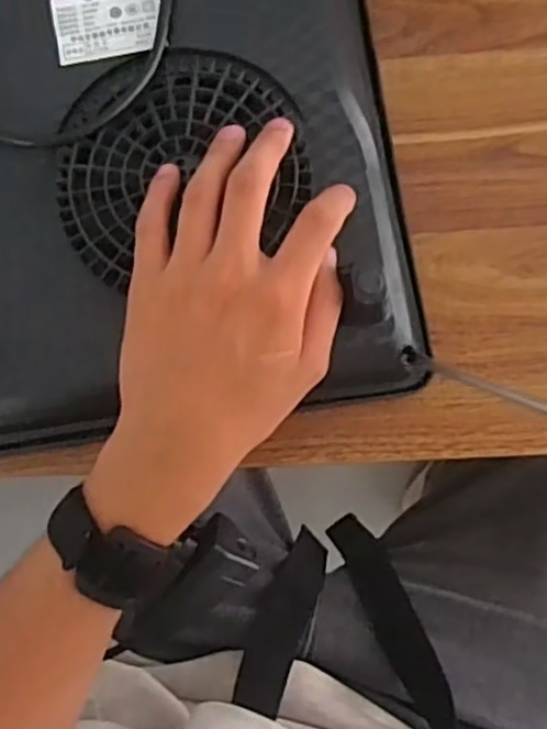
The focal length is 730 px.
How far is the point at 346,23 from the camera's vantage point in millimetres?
384

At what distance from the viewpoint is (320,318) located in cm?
33.8

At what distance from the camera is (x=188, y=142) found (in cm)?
35.7

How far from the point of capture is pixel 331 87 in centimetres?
36.5

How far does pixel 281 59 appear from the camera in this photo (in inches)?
14.42

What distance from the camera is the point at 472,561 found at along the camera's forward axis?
0.588 m

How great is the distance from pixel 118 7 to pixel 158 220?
123mm

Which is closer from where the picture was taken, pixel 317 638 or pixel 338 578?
pixel 317 638

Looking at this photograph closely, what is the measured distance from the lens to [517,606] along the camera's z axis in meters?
0.549

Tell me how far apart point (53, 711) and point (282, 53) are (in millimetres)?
339

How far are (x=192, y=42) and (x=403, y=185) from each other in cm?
13.4

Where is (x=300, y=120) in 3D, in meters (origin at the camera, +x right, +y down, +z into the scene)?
(0.012, -0.120, 0.362)

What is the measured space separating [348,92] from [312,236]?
0.307ft

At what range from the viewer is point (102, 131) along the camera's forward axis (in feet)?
1.170

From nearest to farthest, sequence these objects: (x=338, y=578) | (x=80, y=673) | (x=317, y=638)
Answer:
(x=80, y=673), (x=317, y=638), (x=338, y=578)

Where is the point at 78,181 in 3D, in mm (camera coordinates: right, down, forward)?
(-98, -90, 353)

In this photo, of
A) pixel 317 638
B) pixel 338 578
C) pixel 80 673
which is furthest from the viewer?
pixel 338 578

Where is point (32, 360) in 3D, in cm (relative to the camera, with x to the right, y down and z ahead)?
(-12.2, -0.2, 35.4)

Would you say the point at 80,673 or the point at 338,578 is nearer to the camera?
the point at 80,673

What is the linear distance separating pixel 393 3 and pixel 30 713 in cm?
41.7

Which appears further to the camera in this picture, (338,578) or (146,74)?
(338,578)

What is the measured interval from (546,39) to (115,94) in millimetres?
246

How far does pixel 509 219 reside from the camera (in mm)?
412
